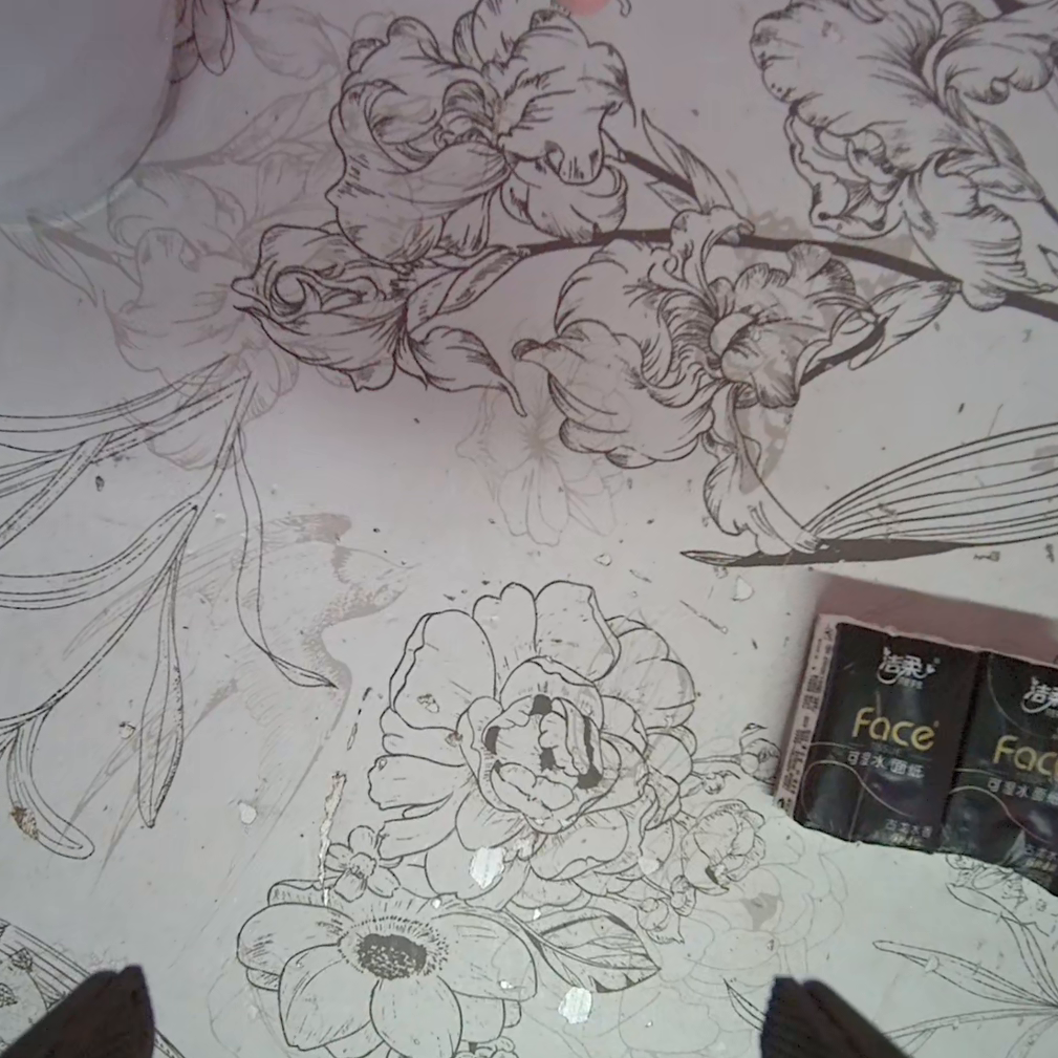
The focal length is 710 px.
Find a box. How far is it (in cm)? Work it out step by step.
Location: (876, 731)
Edges: (851, 839), (898, 635)
Apparent size = sqrt((898 - 851)^2 + (839 - 635)^2) = 209 px
True size: about 6.0 cm
Depth = focal length * true size / apparent size = 710 * 6.0 / 209 = 20.4 cm
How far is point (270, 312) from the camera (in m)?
0.21
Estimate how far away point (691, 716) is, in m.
0.23
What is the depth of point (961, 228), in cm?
22.5
